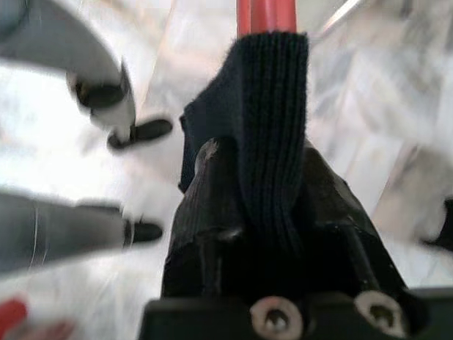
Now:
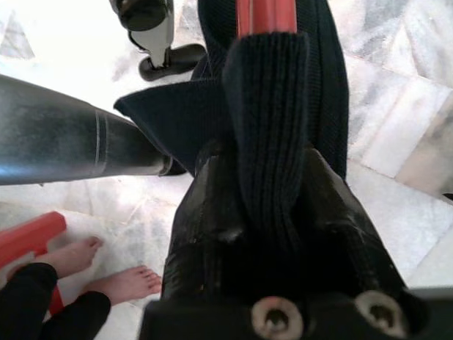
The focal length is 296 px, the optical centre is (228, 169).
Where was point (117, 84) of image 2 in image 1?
[87, 159]
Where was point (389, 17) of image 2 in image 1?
[336, 82]
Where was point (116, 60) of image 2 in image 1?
[85, 136]
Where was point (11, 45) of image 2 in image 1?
out of view
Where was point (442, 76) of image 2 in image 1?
[392, 130]
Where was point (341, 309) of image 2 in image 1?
on the gripper
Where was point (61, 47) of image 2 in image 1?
[31, 127]
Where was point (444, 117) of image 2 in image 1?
[402, 166]
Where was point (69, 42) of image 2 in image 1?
[39, 122]
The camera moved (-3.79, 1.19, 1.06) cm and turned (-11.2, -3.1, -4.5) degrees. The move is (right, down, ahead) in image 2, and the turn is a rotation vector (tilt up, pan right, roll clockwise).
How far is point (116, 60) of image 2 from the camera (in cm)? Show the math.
Same point in image 1: (85, 136)
Lens distortion: small
Without the rotation = (85, 136) rotated by (11.2, 3.1, 4.5) degrees = (104, 66)
Disparity in x = 104 - 116 = -12 px
Pixels from centre = 104 - 228 = -124 px
Depth = (focal length * move right - pixels from centre * move ahead) / disparity = (296 * (-3.79) - (-124) * 1.06) / (-12) = (-1121.84 - (-131.44)) / (-12) = -990.4 / (-12) = 82.5 cm
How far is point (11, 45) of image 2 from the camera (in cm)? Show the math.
Same point in image 1: out of view, so can't triangulate
Depth by eye ≈ 82.0 cm
